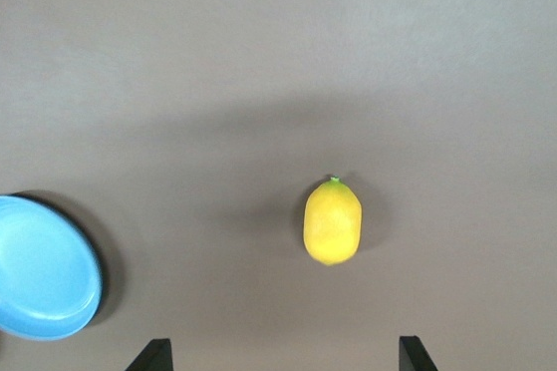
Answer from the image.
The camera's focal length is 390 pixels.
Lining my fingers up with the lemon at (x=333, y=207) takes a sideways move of 3 cm to the right.
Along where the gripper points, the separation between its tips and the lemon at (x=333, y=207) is 22 cm.
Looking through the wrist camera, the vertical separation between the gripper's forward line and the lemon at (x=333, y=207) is 3 cm up.
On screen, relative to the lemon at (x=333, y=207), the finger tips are lower.
